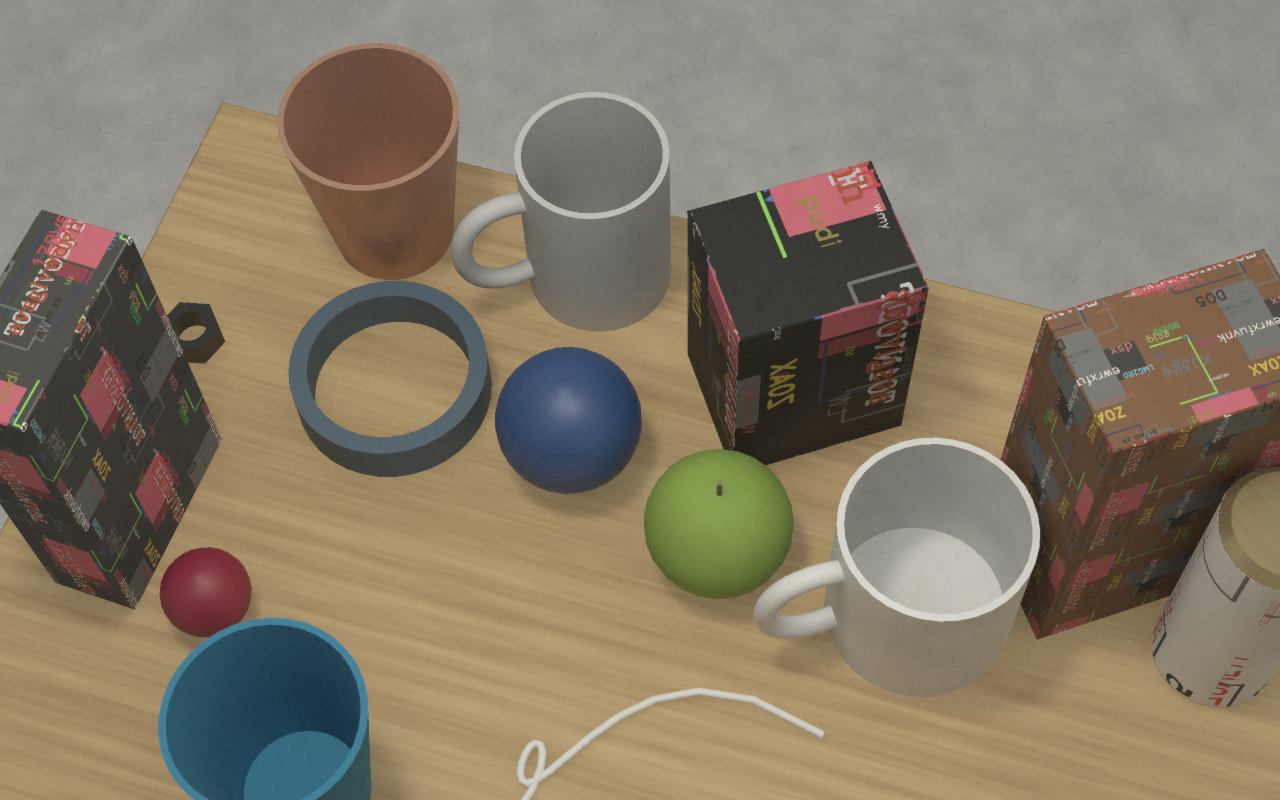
Relative to the camera, the spot at pixel column 711, row 328 sits at a depth of 866 millimetres.
Along the camera's viewing axis, the can located at column 1227, row 601 is 775 millimetres out.
Depth comparison of the box located at column 1143, row 432 and the spot at pixel column 1123, row 282: the farther is the spot at pixel column 1123, row 282.
The camera is separated from the spot at pixel column 1273, row 373 by 732 millimetres.
The distance from the camera to the nut located at column 197, row 317 comes out to 959 millimetres.
In camera coordinates, the spot at pixel column 918, row 301 has a depth of 830 millimetres.
